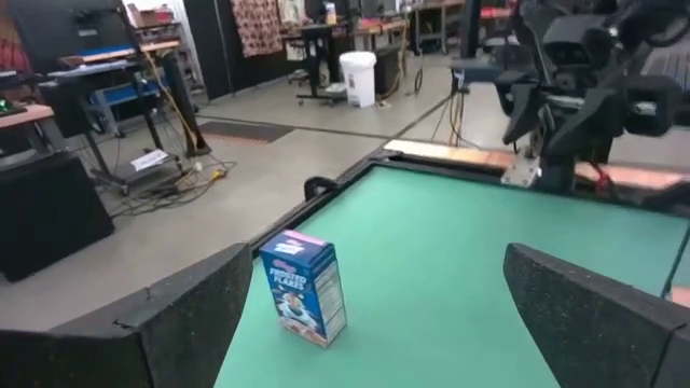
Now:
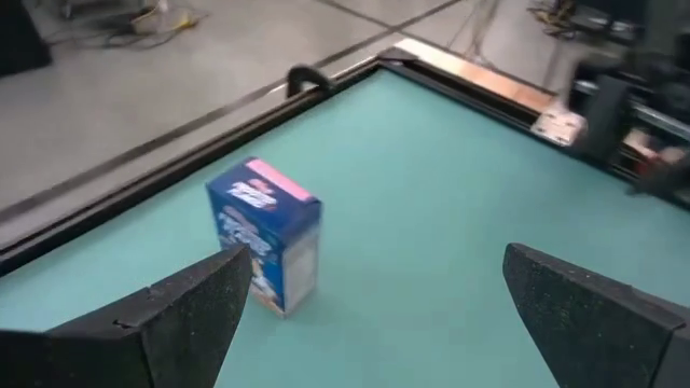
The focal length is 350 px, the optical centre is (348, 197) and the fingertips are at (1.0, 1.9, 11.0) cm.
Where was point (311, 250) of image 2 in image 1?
[336, 285]
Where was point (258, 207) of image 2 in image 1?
[294, 253]
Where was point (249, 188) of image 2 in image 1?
[287, 245]
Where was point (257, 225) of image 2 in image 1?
[295, 265]
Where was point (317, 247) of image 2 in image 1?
[340, 283]
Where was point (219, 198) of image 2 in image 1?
[269, 256]
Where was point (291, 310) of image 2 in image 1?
[331, 340]
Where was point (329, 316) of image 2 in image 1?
[361, 341]
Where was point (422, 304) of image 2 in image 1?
[433, 321]
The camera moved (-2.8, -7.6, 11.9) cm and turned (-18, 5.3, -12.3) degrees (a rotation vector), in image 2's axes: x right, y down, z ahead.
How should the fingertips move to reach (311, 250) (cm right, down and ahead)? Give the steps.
Match in image 1: (336, 285)
Lens distortion: small
Without the rotation = (336, 285) rotated by (18, -5.3, 12.3) degrees = (298, 166)
Shift in y = 166 − 250 = -84 px
Pixels from centre = 166 − 197 = -31 px
Depth = (focal length × move down − pixels from centre × move ahead) ÷ shift = (350 × (-7.6) − (-31) × 11.9) ÷ (-84) = (-2660 − (-368.9)) ÷ (-84) = -2291.1 ÷ (-84) = 27.3 cm
Right of the camera = (x − centre x) × depth ÷ focal length = (311 − 348) × 27.3 ÷ 350 = -2.9 cm
Down from the camera = (y − centre y) × depth ÷ focal length = (250 − 197) × 27.3 ÷ 350 = 4.1 cm
From the fingertips = (right, down, depth) − fingertips = (-2.9, 4.1, 27.3) − (1.0, 1.9, 11.0) = (-3.9, 2.2, 16.3) cm
If I closed now, would that point be between the fingertips? no
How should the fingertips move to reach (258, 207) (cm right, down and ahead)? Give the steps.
Match in image 1: (294, 253)
Lens distortion: small
Without the rotation = (294, 253) rotated by (18, -5.3, 12.3) degrees = (261, 126)
Shift in y = 126 − 207 = -81 px
Pixels from centre = 126 − 197 = -71 px
Depth = (focal length × move down − pixels from centre × move ahead) ÷ shift = (350 × (-7.6) − (-71) × 11.9) ÷ (-81) = (-2660 − (-844.9)) ÷ (-81) = -1815.1 ÷ (-81) = 22.4 cm
Right of the camera = (x − centre x) × depth ÷ focal length = (258 − 348) × 22.4 ÷ 350 = -5.8 cm
Down from the camera = (y − centre y) × depth ÷ focal length = (207 − 197) × 22.4 ÷ 350 = 0.6 cm
From the fingertips = (right, down, depth) − fingertips = (-5.8, 0.6, 22.4) − (1.0, 1.9, 11.0) = (-6.8, -1.3, 11.4) cm
If I closed now, would that point be between the fingertips? no
